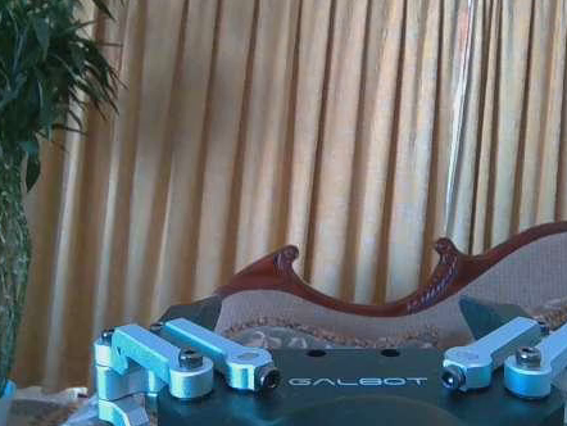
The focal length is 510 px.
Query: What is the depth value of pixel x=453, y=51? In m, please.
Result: 2.300 m
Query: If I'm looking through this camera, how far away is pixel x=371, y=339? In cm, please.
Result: 165.3 cm
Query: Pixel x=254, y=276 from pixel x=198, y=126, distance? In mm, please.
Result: 882 mm
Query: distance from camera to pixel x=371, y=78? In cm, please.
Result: 232.6 cm
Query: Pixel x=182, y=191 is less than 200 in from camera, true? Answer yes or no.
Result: Yes
